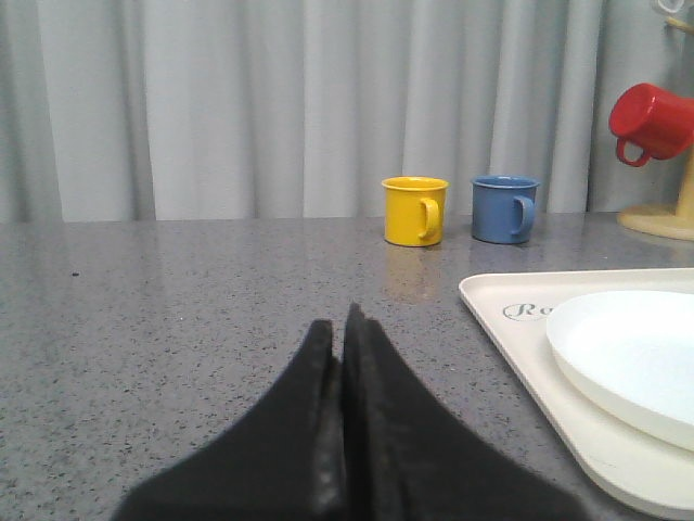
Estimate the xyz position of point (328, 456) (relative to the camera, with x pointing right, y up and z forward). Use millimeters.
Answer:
(-3, -29, 71)

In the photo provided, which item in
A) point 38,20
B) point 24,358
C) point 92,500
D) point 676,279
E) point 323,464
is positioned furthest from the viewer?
point 38,20

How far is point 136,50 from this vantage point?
2.307 ft

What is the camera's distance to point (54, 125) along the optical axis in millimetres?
703

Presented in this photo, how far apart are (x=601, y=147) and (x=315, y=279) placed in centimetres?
51.1

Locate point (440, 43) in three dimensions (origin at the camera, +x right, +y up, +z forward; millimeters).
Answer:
(126, 262, 727)

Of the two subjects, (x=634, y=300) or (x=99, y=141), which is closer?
(x=634, y=300)

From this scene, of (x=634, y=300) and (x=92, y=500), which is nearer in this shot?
(x=92, y=500)

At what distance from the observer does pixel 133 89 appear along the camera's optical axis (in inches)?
28.19

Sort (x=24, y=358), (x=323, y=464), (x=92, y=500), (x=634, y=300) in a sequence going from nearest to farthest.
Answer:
(x=323, y=464), (x=92, y=500), (x=24, y=358), (x=634, y=300)

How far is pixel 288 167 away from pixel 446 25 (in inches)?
11.36

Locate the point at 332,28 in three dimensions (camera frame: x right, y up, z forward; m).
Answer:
(-0.020, 0.274, 0.706)

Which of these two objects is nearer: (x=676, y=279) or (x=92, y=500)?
(x=92, y=500)

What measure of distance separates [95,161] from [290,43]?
12.03 inches

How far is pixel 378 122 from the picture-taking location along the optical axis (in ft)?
2.49

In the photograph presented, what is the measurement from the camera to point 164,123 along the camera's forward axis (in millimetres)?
713

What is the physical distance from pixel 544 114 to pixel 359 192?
11.45 inches

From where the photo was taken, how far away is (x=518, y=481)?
0.200 ft

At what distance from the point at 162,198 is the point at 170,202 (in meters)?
0.01

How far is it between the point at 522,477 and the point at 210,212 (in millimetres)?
729

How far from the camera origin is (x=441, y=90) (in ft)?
2.44

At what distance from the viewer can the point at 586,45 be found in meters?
0.73

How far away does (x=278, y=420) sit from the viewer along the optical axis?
0.251 ft
